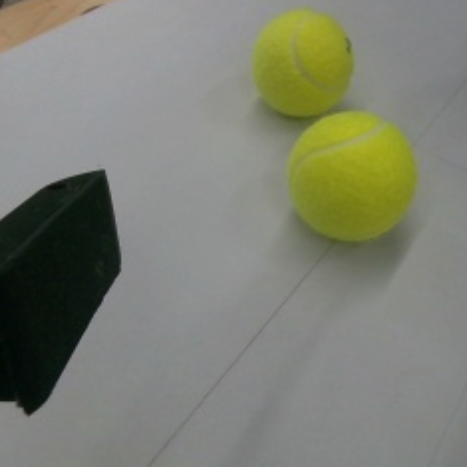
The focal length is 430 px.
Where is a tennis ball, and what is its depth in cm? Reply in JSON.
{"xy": [350, 159], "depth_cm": 19.6}
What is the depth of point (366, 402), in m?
0.19
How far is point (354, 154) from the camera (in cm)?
19.7
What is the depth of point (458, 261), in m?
0.24
